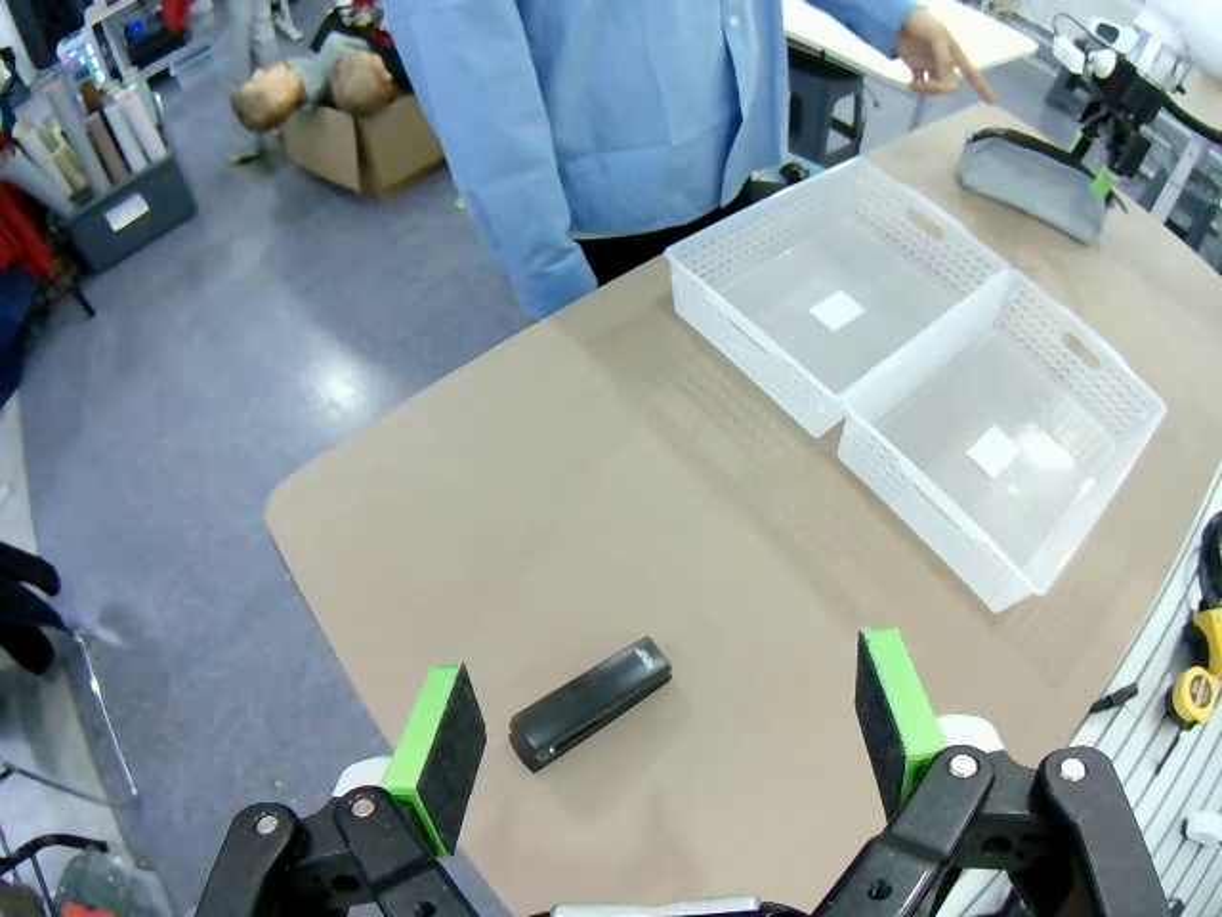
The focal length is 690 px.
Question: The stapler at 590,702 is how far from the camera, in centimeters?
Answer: Maybe 43.4 cm.

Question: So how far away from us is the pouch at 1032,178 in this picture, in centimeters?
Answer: Close to 73.5 cm.

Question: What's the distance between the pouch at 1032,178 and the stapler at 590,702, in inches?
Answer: I get 32.6 in.

